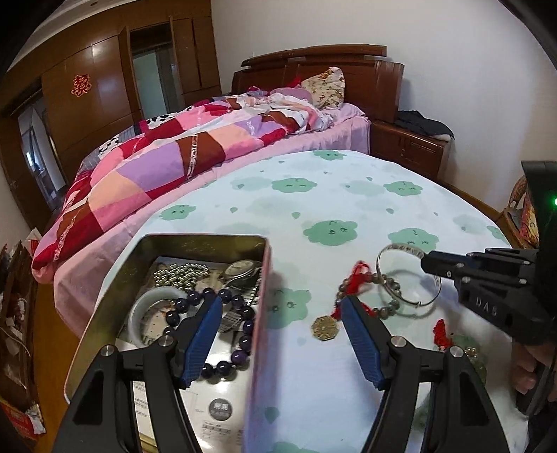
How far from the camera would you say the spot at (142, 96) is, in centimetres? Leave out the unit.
264.0
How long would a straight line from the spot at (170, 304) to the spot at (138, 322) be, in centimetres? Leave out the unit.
4.0
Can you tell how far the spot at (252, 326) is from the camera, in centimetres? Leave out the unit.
16.1
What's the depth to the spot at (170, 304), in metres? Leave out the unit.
0.190
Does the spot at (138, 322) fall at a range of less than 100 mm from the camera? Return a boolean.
false
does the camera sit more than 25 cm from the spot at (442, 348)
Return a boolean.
false
